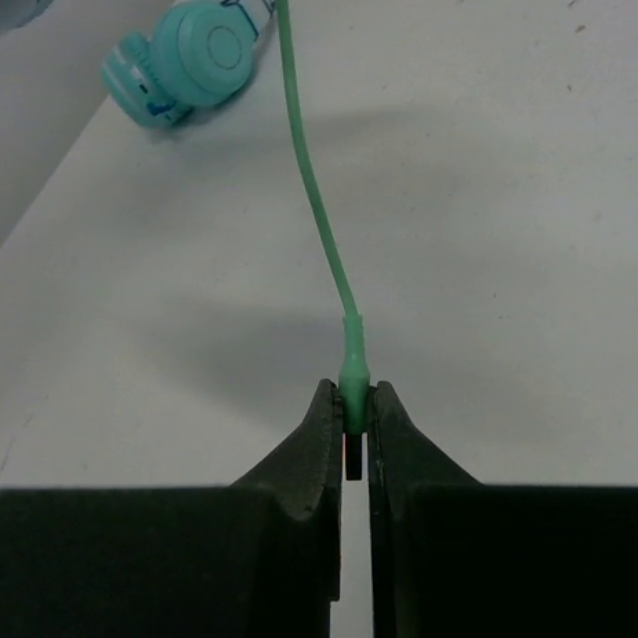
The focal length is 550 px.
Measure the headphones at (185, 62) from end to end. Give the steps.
Actual span: about 16.7 cm
Edges: (119, 104), (274, 7)
Span in pixels = sqrt((274 - 119)^2 + (104 - 7)^2) = 183 px
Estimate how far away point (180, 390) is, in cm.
33.1
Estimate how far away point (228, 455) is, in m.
0.29
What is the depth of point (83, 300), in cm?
44.4
